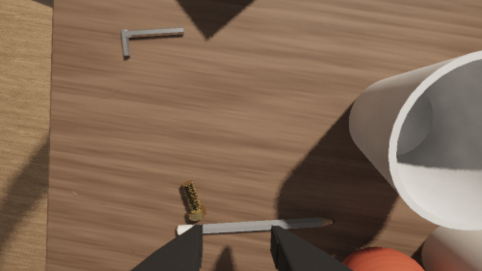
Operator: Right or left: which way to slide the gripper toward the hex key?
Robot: Left.
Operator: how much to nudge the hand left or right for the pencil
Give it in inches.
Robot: 0.7 in to the right.
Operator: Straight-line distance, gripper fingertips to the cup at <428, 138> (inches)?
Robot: 5.4 in.
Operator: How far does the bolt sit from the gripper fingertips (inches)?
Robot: 2.1 in.
